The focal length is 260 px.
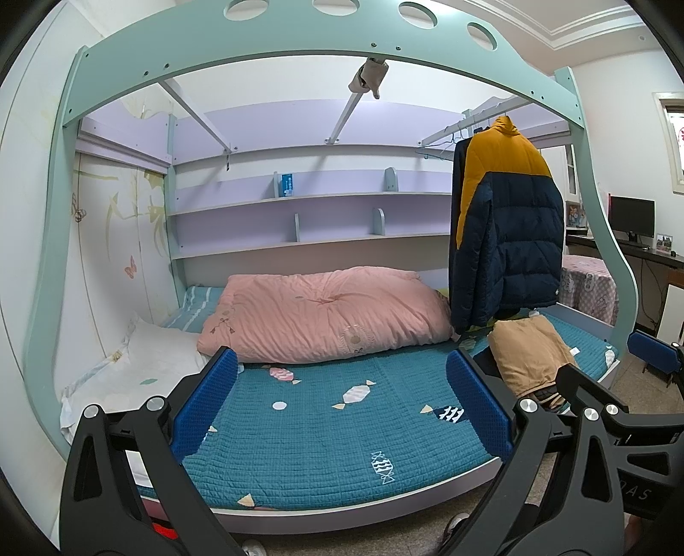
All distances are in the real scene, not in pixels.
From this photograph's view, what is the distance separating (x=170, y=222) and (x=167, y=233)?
63 mm

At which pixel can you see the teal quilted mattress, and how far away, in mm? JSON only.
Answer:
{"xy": [334, 427], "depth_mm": 592}

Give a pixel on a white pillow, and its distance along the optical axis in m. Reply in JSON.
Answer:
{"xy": [145, 364], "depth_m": 0.661}

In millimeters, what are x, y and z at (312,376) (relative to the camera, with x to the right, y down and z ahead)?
(-100, 338, 838)

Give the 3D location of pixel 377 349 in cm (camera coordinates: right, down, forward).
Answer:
(12.5, 26.3, 90.4)

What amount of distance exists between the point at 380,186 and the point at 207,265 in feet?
3.541

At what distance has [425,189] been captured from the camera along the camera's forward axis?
1.469m

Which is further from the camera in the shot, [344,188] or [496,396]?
[344,188]

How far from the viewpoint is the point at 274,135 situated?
49.16 inches

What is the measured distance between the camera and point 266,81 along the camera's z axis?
115.9cm

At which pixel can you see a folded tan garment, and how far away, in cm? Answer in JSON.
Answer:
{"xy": [530, 355], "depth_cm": 51.7}

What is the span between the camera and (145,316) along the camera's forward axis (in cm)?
92.3

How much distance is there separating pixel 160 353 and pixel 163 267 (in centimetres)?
60.0

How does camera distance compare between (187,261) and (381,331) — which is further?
(187,261)

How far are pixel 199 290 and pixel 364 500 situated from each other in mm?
1313

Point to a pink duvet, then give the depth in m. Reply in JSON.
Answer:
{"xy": [324, 316], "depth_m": 0.916}

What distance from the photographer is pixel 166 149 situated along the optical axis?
42.65 inches

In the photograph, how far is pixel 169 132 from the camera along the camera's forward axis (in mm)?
1075

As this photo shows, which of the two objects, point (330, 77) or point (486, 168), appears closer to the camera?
point (486, 168)

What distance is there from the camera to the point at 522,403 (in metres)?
0.067

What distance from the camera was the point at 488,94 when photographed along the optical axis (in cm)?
141.0
